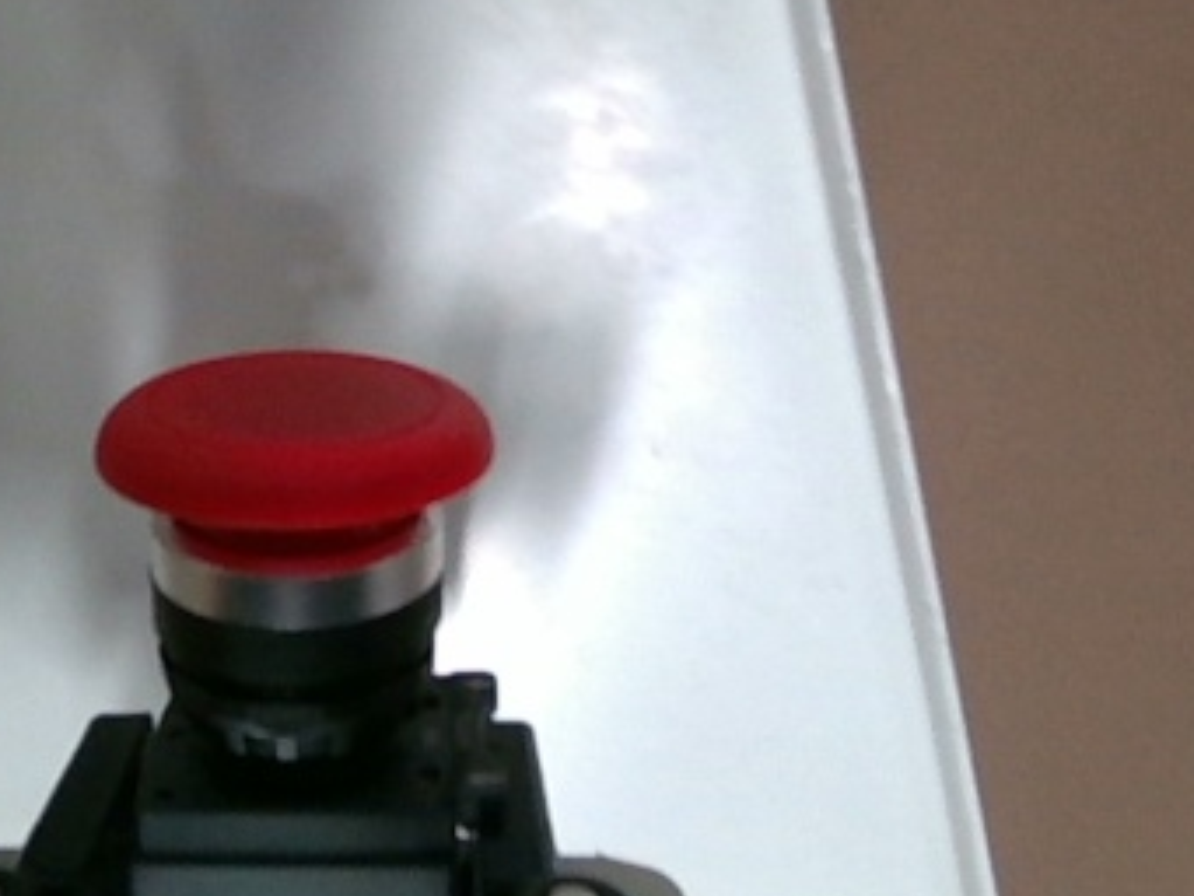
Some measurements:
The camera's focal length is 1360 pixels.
Quick check: width of the red cap in cm? Roughly is fine. Spell it out.
four centimetres
